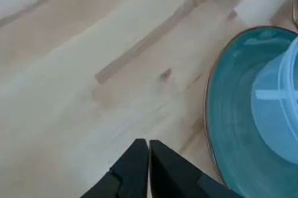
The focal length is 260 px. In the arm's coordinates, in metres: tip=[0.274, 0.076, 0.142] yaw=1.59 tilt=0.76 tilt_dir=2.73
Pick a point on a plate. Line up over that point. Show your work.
Plate: at (235, 142)
Where the gripper would land: (79, 173)
Error right in the image ≈ 0.171 m
Error up in the image ≈ 0.036 m
Image right, in the arm's axes = (cos(yaw), sin(yaw)) = (cos(1.59), sin(1.59)) = (-0.019, 1.000)
Image up, in the arm's axes = (-sin(yaw), cos(yaw)) = (-1.000, -0.019)
Move = error right × image right + error up × image up = 0.171 × (-0.019, 1.000) + 0.036 × (-1.000, -0.019) = (-0.039, 0.170) m
Goal = tip + move = (0.274, 0.076) + (-0.039, 0.170) = (0.235, 0.246) m
Length of the move = √((-0.039)² + 0.170²) = 0.174 m
Lined up before the move (within 0.02 m)? 0.174 ≥ 0.02, so no
